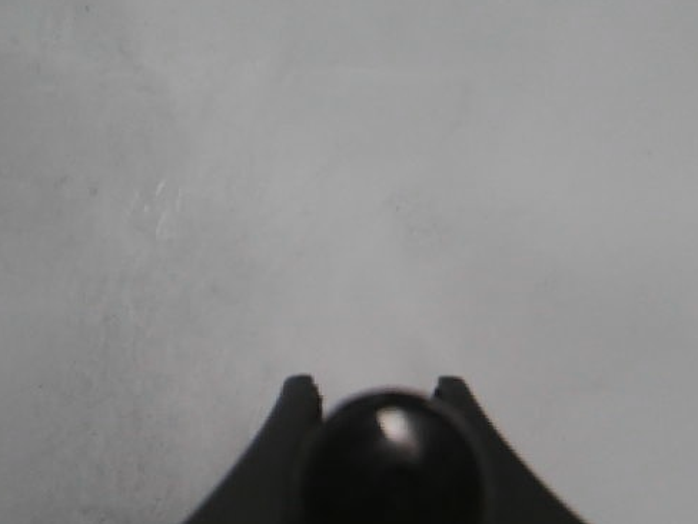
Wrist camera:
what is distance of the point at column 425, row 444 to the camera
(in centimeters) 8.1 centimeters
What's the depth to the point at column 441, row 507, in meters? 0.075 meters
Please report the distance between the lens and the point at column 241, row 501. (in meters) 0.080 meters
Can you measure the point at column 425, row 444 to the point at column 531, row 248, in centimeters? 11.2 centimeters
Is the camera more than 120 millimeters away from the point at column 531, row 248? yep
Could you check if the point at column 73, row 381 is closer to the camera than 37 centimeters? yep
